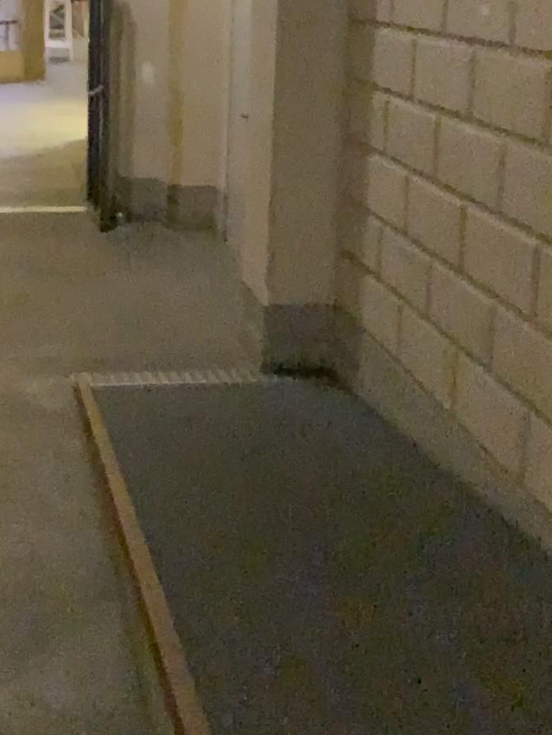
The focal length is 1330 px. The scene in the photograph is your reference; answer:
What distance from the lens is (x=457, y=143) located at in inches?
191

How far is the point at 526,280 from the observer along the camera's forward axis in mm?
4338

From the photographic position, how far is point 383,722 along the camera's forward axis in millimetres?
3169

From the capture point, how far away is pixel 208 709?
3160 mm

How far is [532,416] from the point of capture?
14.3 ft

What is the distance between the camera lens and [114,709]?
3.76 m

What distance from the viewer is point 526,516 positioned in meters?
4.47

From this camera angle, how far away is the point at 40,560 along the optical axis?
4.55m

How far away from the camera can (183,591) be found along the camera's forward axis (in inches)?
151
